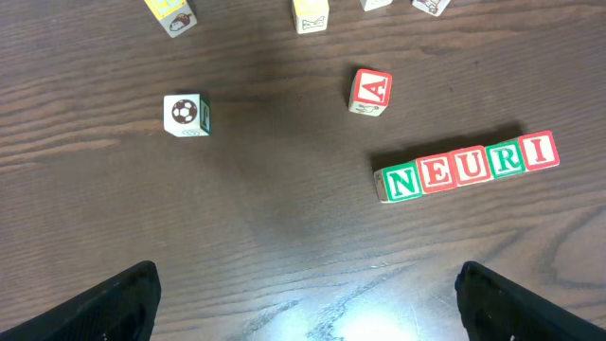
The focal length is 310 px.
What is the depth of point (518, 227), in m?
0.281
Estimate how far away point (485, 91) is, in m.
0.295
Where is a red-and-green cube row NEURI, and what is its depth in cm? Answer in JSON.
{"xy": [468, 166], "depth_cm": 25.7}
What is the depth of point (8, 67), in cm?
29.0
